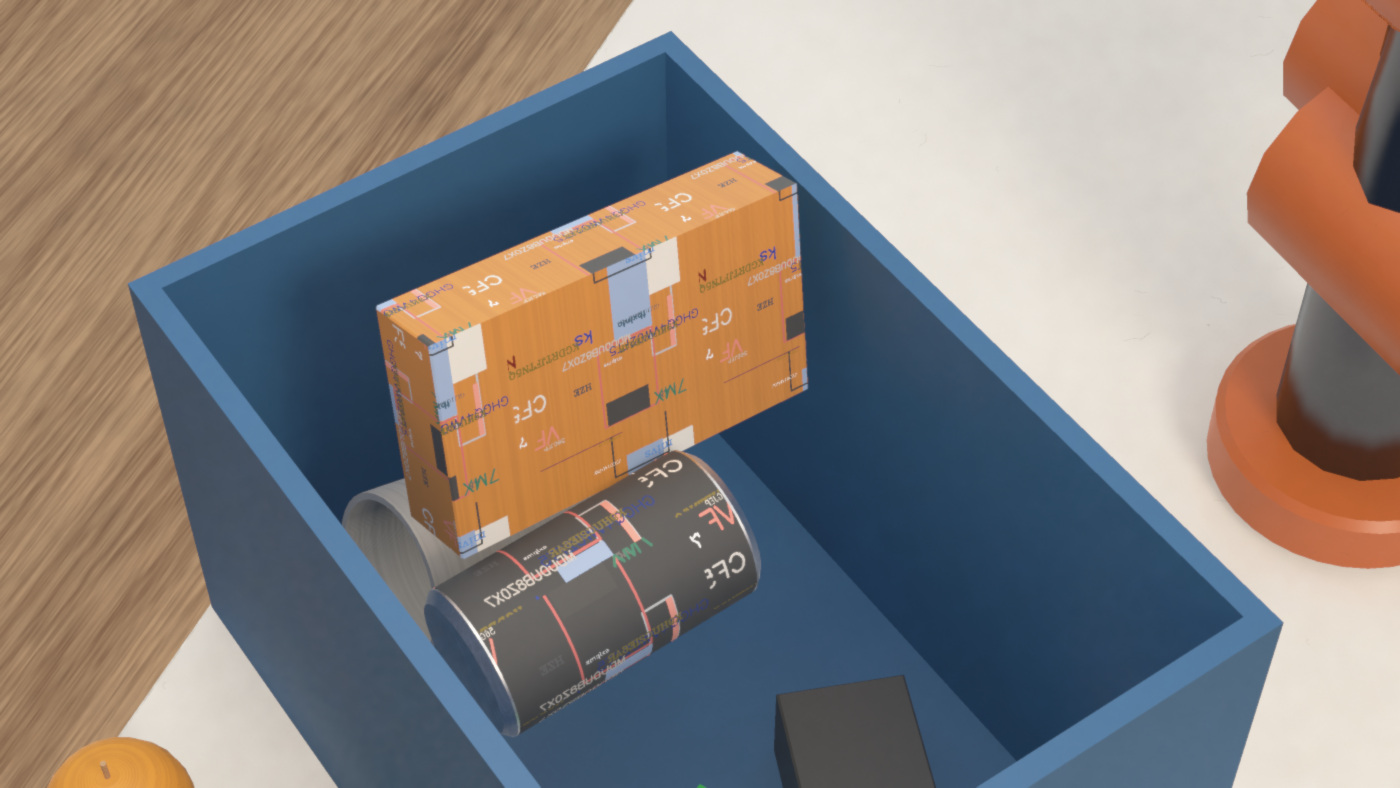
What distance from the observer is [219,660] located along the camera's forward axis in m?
1.123

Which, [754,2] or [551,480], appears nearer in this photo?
[551,480]

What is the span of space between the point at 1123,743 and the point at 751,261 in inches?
9.92

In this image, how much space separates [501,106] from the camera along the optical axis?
2366 millimetres

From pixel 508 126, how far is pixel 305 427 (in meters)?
0.164

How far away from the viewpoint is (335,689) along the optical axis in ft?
3.245

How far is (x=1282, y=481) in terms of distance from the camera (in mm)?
1146

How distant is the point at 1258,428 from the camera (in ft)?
3.826

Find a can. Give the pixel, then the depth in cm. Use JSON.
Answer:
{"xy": [594, 590], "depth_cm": 94.8}

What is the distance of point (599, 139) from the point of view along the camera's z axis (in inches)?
42.27

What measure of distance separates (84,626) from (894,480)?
109.0 cm

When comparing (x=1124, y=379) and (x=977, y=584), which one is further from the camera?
(x=1124, y=379)

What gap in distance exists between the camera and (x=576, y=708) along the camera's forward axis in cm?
110.3

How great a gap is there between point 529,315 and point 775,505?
0.930ft

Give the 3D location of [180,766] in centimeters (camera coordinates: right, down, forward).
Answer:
(-21.8, 15.6, 103.8)

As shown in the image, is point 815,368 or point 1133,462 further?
point 1133,462

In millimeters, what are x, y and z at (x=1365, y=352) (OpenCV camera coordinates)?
(292, -18, 1085)

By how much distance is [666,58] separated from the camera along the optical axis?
1.064 metres
